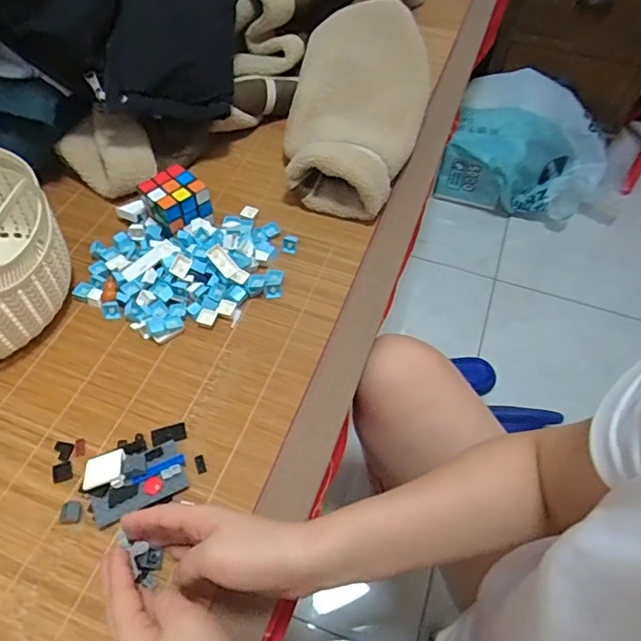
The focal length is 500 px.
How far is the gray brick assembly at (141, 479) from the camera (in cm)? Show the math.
Endpoints: (89, 497), (184, 456)
True size ~ 9.2 cm
Apparent size = sqrt((184 - 89)**2 + (497 - 456)**2) = 103 px
Distance = focal length * true size / apparent size = 500 * 9.2 / 103 = 44.7 cm
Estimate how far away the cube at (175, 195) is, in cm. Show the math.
Endpoints: (158, 172), (189, 223)
True size ~ 7.3 cm
Apparent size = sqrt((189 - 158)**2 + (223 - 172)**2) = 60 px
Distance = focal length * true size / apparent size = 500 * 7.3 / 60 = 60.8 cm
